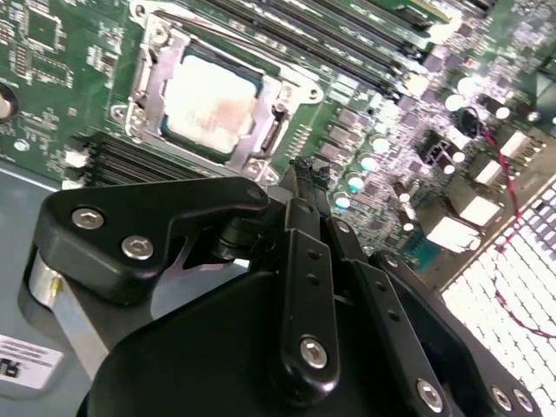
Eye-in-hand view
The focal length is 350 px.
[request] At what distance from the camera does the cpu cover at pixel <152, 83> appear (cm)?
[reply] roughly 17.8cm
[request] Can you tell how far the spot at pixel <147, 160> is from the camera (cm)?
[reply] roughly 20.6cm
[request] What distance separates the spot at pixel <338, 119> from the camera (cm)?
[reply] roughly 18.2cm
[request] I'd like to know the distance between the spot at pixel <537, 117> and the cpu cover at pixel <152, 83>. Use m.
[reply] roughly 0.195m
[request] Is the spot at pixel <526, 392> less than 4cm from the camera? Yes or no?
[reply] no
